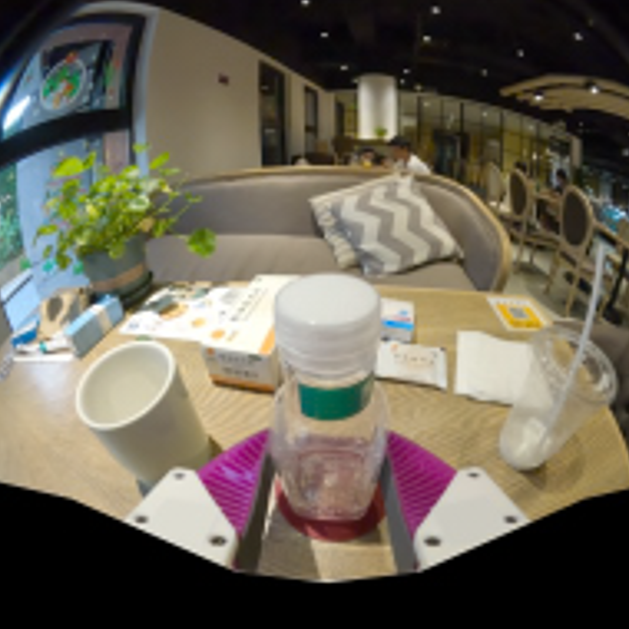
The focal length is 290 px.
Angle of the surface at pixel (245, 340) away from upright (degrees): 87 deg
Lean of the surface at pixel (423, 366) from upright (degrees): 89 deg
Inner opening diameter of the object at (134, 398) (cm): 7.9 cm
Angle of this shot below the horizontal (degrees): 33 deg
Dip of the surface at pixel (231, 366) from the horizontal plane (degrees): 89 deg
